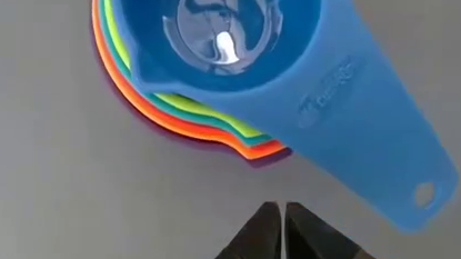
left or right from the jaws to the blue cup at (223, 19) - Left.
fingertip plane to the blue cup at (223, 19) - 4 cm.
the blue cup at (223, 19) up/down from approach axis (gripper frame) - 6 cm up.
